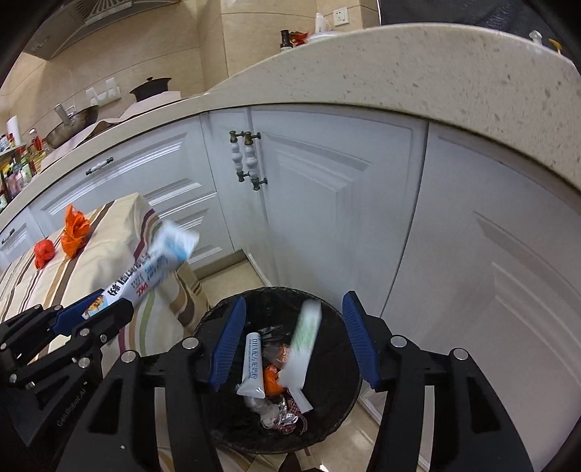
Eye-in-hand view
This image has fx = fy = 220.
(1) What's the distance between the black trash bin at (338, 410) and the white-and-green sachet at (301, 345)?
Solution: ~13.7 cm
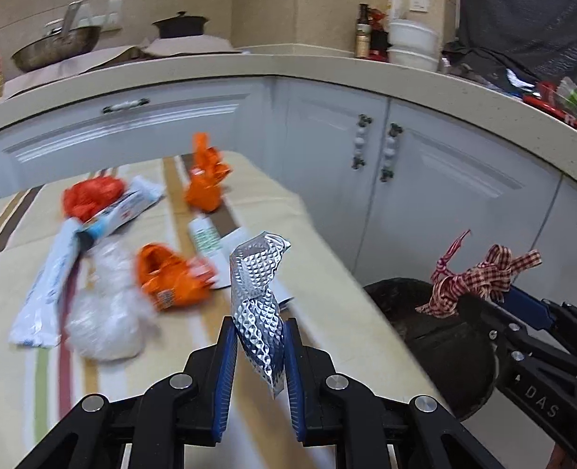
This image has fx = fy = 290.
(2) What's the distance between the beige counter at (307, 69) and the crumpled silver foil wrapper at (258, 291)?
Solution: ~64.2 cm
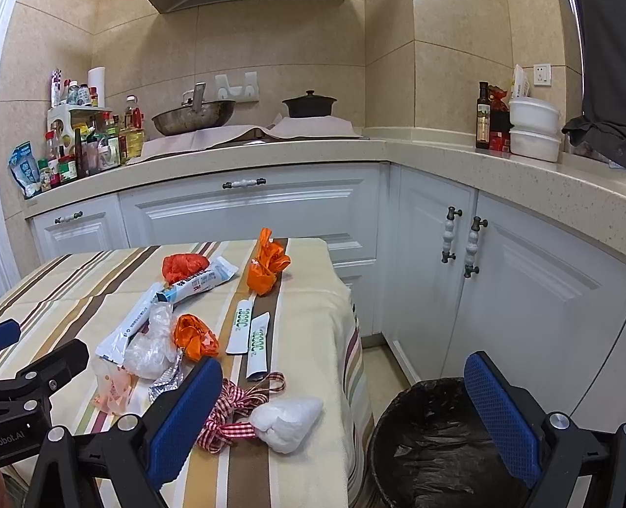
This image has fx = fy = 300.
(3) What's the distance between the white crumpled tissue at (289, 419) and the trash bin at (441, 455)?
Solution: ~37.0 cm
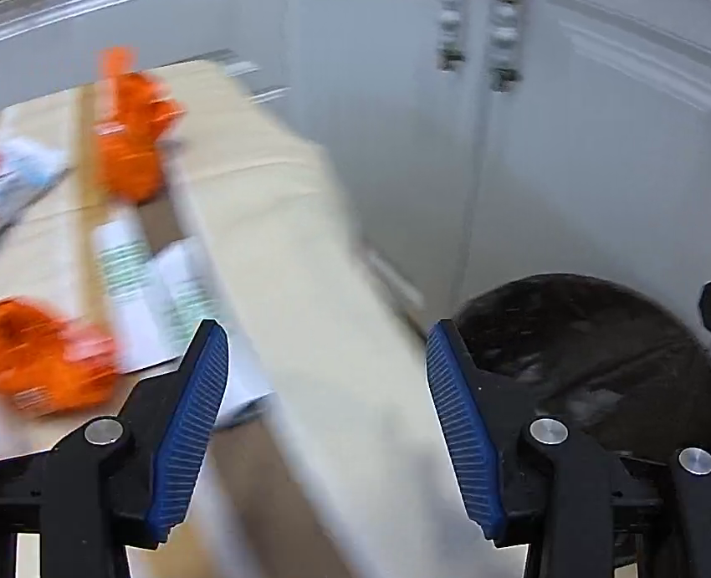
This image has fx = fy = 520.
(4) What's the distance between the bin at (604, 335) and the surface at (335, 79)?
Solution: ~54.4 cm
